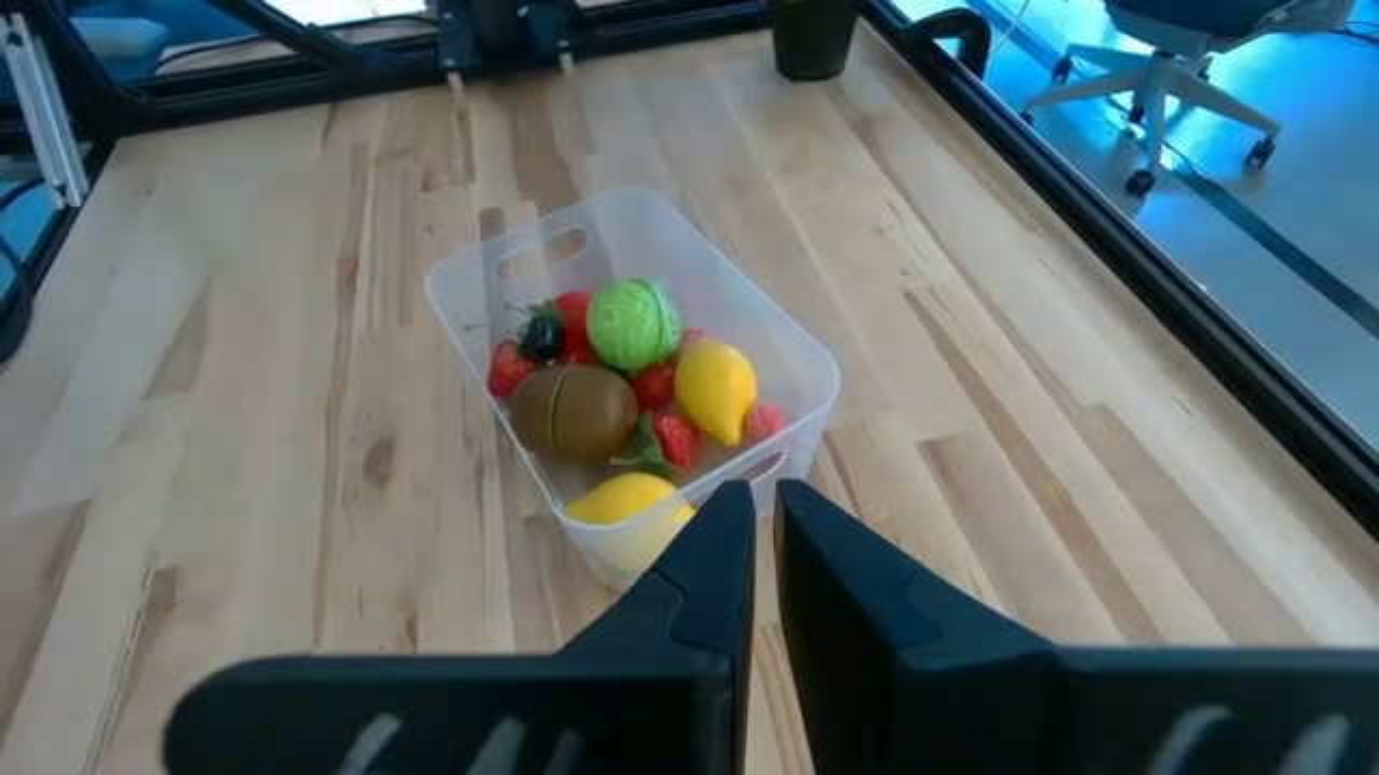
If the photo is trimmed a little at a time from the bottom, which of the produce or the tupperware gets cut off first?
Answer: The produce.
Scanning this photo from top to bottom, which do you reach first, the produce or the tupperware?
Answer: The tupperware.
